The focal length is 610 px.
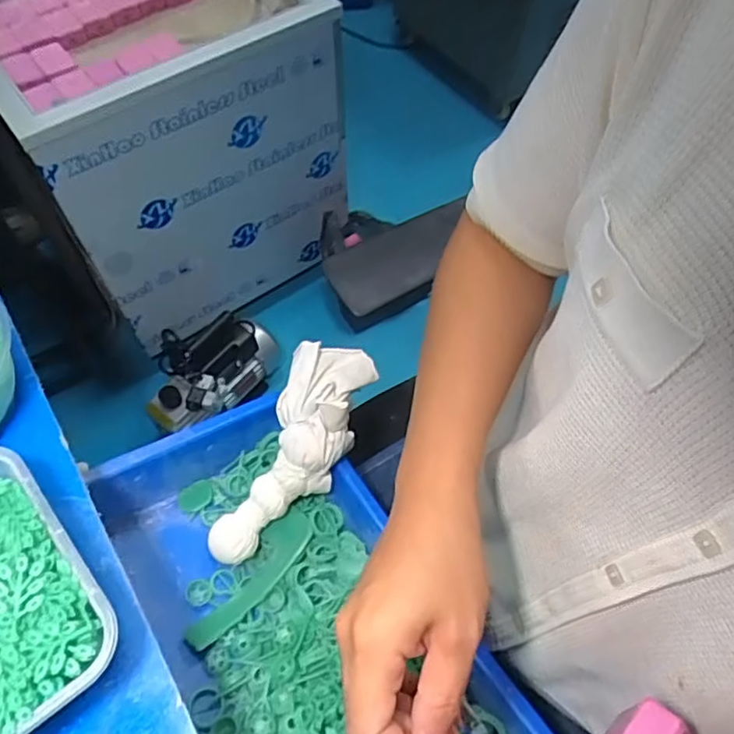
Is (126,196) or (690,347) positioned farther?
(126,196)

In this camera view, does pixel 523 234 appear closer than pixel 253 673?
Yes

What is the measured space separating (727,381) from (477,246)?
0.209m

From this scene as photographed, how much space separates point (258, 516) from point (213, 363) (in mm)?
644

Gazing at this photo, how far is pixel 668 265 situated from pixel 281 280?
3.741 ft

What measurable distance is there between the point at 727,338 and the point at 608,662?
0.713ft

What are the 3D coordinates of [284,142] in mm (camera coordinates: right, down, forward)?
(-140, -383, 1042)

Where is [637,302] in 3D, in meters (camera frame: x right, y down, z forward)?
(0.102, -0.024, 0.231)

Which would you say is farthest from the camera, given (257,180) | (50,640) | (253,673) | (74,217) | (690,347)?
(257,180)

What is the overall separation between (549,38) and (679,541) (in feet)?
5.013

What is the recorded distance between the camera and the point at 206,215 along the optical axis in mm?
1053

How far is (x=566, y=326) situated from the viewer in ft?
0.912

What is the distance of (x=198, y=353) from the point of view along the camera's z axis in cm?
107.9

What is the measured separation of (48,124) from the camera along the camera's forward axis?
2.581 ft

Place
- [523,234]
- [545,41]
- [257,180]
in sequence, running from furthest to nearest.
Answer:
[545,41] → [257,180] → [523,234]

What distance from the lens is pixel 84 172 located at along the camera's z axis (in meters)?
0.859

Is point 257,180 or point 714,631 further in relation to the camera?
point 257,180

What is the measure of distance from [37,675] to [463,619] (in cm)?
19.8

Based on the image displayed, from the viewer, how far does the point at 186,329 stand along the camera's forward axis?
48.25 inches

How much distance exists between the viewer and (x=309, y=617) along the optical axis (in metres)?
0.461

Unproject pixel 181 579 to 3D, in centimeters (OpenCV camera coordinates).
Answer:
(-14.7, 16.8, 48.5)

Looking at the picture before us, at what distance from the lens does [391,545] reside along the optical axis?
29.6 cm

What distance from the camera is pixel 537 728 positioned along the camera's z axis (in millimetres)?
403
